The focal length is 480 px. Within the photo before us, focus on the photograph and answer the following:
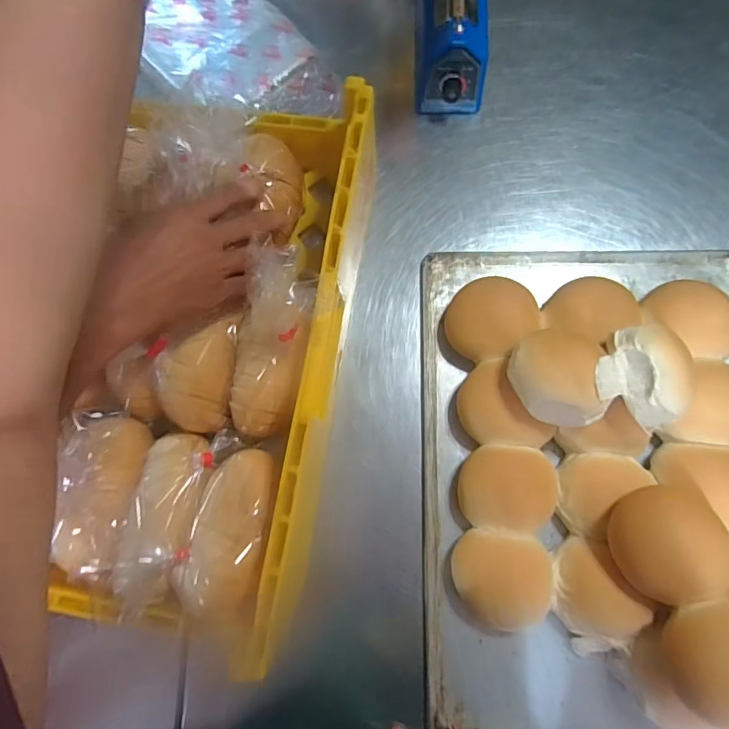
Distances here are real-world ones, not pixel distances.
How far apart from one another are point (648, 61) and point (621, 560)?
53.0cm

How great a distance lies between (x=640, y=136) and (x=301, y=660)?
0.638 meters

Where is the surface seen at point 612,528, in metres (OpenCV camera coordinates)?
(0.202, 0.134, 0.394)

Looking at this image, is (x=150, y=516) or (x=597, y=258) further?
(x=597, y=258)

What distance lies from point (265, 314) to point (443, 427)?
0.204m

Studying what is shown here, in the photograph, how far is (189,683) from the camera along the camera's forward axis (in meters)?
0.426

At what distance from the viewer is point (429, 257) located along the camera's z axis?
0.516 m

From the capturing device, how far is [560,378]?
0.389m

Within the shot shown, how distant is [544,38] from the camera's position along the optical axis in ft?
1.862

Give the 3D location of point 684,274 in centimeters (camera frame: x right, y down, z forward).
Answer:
(32.5, -9.2, 49.1)

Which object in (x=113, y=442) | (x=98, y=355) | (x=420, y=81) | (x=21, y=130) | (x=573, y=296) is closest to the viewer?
(x=21, y=130)

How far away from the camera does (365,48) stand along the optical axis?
633 mm

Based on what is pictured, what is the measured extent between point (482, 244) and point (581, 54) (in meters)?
0.259

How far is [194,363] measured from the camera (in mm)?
410

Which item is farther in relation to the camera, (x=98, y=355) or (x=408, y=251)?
(x=408, y=251)

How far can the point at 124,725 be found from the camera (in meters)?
0.440

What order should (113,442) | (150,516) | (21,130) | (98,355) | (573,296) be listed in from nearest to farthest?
(21,130)
(98,355)
(150,516)
(113,442)
(573,296)

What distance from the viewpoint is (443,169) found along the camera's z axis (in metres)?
0.547

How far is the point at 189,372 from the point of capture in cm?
41.0

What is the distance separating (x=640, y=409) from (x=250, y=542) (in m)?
0.328

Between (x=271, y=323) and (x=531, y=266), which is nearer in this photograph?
(x=271, y=323)

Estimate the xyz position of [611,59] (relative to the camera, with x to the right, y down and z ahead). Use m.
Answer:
(0.277, -0.343, 0.543)

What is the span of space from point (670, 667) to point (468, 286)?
1.156 ft
